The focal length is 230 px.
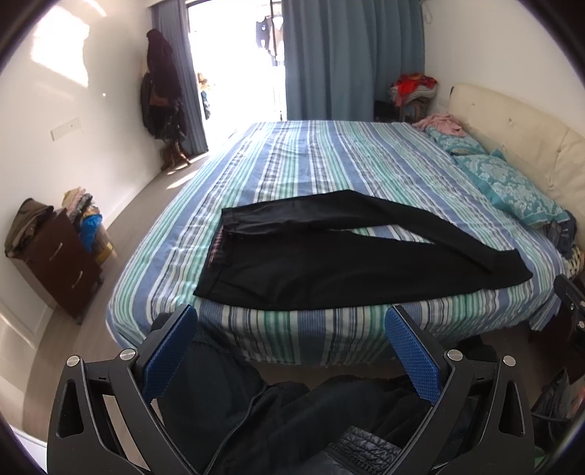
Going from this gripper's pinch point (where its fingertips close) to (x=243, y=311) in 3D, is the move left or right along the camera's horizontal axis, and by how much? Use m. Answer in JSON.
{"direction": "left", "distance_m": 0.090}

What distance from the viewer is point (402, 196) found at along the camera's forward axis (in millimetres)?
746

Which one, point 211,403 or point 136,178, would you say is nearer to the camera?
point 211,403

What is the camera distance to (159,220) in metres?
0.70

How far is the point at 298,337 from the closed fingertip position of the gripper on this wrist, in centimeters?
32.6

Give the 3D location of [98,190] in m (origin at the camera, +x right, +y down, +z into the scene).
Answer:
(-1.697, -0.456, 1.430)

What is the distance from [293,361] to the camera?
48.7 centimetres

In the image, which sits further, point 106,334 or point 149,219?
point 149,219

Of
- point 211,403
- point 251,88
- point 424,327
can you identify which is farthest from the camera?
point 251,88

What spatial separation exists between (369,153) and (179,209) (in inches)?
37.90

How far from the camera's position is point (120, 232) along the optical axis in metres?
1.50

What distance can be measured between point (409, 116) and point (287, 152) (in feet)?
6.24

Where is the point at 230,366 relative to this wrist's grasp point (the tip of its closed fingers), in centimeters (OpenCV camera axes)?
(-8.7, 14.7, 15.6)

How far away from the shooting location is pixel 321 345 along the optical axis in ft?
1.41

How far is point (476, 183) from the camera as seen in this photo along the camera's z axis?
0.79 metres

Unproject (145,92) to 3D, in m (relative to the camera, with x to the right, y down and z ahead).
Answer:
(-1.535, -1.596, 1.639)

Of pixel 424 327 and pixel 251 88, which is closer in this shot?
pixel 424 327

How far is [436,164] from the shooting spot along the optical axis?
981 millimetres

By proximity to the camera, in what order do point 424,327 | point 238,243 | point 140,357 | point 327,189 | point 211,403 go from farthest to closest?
point 327,189 → point 238,243 → point 424,327 → point 211,403 → point 140,357

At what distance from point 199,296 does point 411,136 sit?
1679 mm

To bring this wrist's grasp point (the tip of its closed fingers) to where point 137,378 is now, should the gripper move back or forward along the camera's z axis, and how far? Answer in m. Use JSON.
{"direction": "back", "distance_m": 0.074}

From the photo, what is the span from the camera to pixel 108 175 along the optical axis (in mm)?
1527

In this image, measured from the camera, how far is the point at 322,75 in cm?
199.3

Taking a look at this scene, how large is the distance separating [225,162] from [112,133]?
1.54 meters

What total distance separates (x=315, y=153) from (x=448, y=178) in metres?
0.69

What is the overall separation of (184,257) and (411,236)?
2.024 ft

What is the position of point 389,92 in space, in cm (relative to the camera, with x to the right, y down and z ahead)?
(116.2, -173.7, 200.0)
